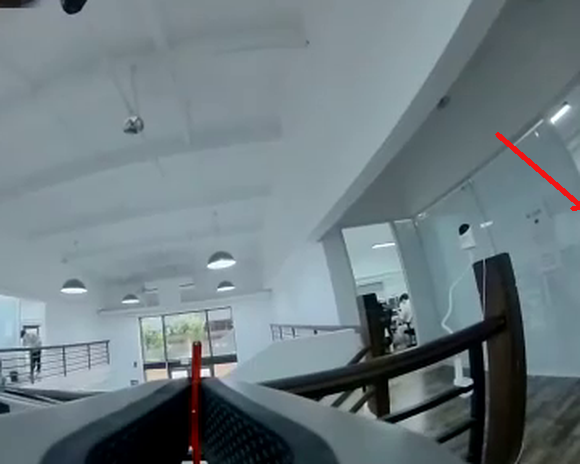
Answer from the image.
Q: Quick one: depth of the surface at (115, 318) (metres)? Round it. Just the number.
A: 5.3
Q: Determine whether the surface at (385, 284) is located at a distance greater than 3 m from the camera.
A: yes
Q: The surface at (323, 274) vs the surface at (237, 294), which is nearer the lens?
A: surface at (323, 274)
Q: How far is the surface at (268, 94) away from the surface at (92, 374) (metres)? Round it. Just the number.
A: 7.4
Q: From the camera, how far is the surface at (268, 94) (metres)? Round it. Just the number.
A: 2.9
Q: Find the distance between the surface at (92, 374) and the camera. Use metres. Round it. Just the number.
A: 4.3
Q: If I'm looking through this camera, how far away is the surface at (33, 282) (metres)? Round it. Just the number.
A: 3.5
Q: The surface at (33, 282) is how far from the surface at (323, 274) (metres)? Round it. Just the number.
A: 6.4
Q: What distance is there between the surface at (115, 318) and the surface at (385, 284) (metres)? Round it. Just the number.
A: 8.2
